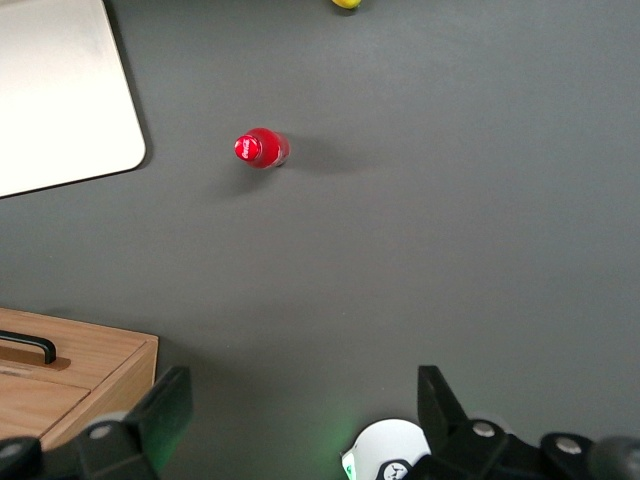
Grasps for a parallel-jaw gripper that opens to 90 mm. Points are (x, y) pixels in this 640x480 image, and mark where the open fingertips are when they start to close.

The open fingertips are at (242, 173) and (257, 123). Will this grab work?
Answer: Yes

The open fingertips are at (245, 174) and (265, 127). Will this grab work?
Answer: Yes

